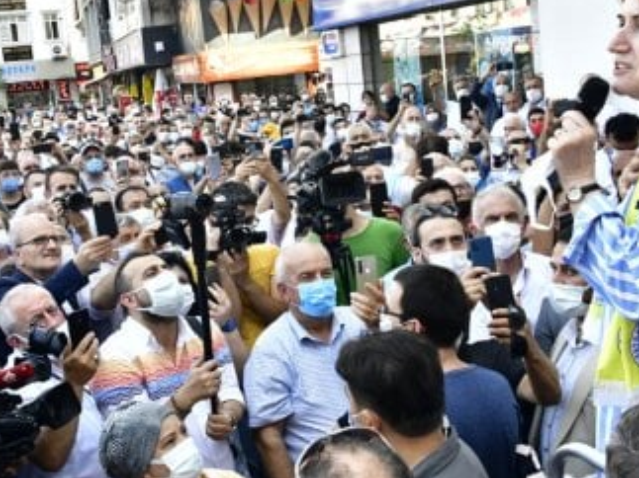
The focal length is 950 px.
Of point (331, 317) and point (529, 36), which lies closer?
point (331, 317)

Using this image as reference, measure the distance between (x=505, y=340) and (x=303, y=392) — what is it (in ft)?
2.97

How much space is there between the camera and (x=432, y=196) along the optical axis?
5.88 m

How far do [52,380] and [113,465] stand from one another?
570 millimetres

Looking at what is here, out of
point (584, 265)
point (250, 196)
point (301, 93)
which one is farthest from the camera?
point (301, 93)

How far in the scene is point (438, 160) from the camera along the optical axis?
25.5 ft

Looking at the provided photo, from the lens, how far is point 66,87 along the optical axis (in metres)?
70.7

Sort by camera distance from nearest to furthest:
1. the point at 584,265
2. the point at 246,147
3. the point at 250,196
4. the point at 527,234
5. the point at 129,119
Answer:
the point at 584,265 → the point at 527,234 → the point at 250,196 → the point at 246,147 → the point at 129,119

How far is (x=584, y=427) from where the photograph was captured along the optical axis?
3348 millimetres

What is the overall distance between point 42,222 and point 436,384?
360cm

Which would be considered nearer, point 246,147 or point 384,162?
point 384,162

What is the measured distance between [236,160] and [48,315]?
557 centimetres

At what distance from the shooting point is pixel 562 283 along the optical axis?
14.1 ft

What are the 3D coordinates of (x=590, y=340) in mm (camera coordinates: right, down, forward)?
(950, 357, 3403)

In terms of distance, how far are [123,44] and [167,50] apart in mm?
7327

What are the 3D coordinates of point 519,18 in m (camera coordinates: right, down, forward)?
(3.30, -3.65, 15.81)

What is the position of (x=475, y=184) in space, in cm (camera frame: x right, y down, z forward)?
(128, -45, 789)

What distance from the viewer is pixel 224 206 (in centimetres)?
484

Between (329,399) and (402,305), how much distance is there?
690 mm

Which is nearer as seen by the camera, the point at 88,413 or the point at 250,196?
the point at 88,413

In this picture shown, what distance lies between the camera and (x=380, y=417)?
277 centimetres

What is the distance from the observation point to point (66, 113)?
37.7 m

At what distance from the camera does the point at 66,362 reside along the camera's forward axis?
351 centimetres
